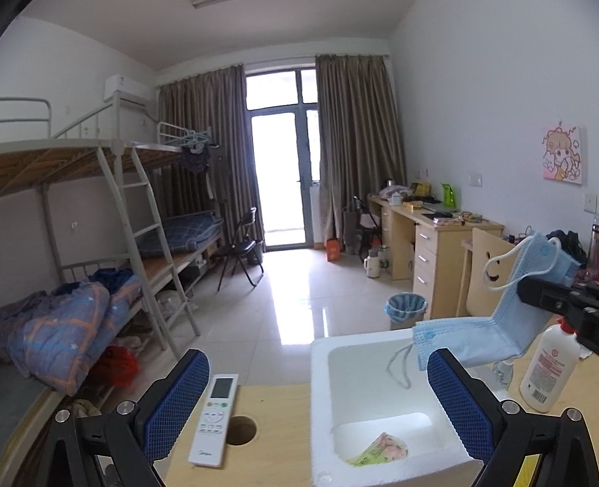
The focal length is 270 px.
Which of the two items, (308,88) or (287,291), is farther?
(308,88)

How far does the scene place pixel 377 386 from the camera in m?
0.266

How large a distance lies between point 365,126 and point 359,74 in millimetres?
775

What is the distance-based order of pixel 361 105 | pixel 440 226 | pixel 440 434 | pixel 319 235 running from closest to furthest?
pixel 440 434 → pixel 440 226 → pixel 361 105 → pixel 319 235

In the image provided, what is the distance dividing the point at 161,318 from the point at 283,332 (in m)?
0.849

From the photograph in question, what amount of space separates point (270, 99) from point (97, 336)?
133.13 inches

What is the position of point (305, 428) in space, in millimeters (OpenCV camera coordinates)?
(5, 260, 309)

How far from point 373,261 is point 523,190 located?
1.595m

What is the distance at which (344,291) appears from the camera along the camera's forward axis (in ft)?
7.654

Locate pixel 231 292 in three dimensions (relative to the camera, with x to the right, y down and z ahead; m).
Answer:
(-0.670, 0.471, 2.518)

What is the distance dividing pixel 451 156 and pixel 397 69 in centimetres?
171.4

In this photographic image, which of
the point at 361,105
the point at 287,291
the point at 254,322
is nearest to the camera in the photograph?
the point at 254,322

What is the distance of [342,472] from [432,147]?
284.5 centimetres

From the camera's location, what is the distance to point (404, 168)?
10.510ft

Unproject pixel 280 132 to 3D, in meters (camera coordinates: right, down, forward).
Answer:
(-0.268, -1.509, 3.388)

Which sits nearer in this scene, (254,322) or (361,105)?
(254,322)

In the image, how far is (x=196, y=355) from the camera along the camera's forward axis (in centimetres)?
9.6

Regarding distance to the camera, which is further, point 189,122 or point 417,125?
point 189,122

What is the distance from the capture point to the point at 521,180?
115.5 centimetres

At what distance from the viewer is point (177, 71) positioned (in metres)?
2.964

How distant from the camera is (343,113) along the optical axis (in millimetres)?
3079

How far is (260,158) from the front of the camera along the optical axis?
3463 mm

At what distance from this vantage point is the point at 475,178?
5.536ft
